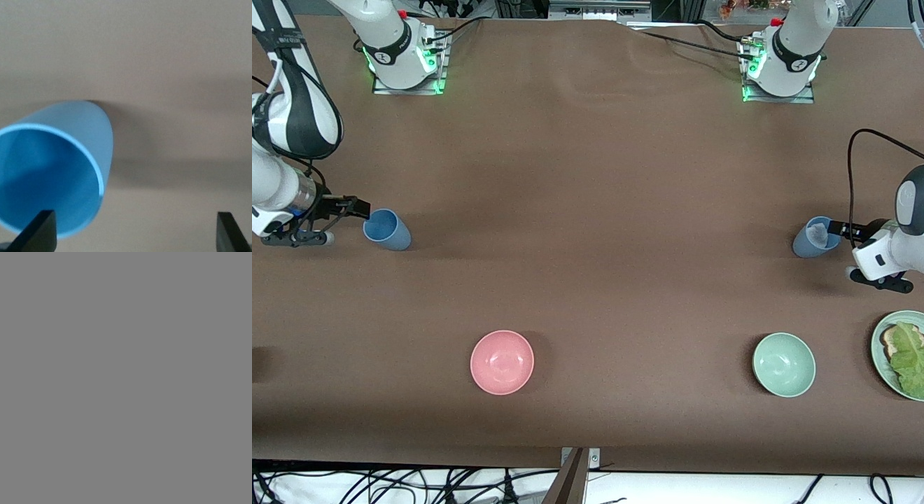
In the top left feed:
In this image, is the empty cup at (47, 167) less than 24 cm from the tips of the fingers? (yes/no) Yes.
